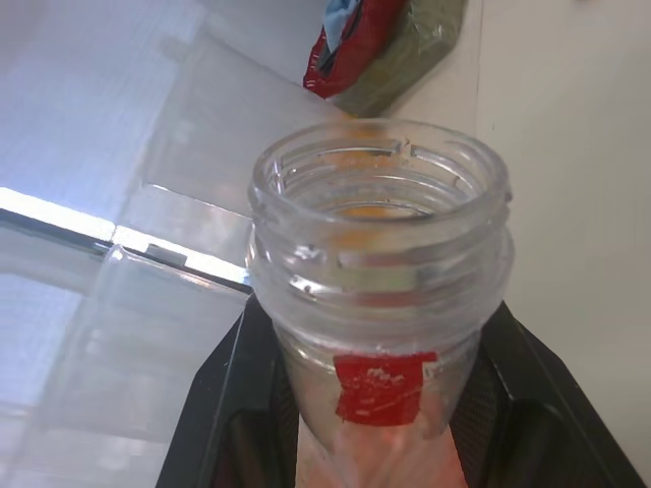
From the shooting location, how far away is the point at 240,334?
0.067 m

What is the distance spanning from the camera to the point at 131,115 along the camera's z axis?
2.337 ft

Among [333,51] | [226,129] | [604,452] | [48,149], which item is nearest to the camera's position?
[604,452]

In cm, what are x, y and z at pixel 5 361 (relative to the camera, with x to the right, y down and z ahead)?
(-45.1, 16.5, 55.5)

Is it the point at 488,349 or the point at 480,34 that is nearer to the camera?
the point at 488,349

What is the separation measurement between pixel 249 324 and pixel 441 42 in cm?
45.8

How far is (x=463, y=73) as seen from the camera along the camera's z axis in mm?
414

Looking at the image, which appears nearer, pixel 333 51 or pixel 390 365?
pixel 390 365

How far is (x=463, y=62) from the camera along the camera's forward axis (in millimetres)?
423

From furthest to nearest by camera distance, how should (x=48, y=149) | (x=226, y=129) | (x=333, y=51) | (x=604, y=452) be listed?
(x=48, y=149) → (x=333, y=51) → (x=226, y=129) → (x=604, y=452)

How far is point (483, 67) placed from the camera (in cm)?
38.5

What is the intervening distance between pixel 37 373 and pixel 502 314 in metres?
0.681

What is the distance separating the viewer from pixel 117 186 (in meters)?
0.679

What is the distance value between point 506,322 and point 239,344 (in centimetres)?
4.5

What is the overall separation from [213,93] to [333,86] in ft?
0.551

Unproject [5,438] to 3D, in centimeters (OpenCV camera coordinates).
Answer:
(-42.7, 25.9, 52.6)

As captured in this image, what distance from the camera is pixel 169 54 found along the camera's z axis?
75.7 centimetres

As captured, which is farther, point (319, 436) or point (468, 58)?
point (468, 58)

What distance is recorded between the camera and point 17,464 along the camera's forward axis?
52.2 cm

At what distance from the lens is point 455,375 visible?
64 millimetres

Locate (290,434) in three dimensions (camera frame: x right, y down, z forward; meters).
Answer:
(-0.006, 0.032, 0.067)

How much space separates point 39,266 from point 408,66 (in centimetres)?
61.0
